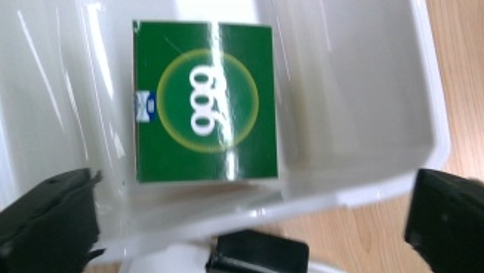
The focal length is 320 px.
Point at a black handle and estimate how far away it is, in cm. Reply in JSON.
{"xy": [256, 258], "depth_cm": 21.6}
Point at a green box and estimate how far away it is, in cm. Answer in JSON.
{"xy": [204, 101], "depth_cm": 17.1}
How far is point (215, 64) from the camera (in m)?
0.173
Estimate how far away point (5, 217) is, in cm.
6.5
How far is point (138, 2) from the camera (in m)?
0.246
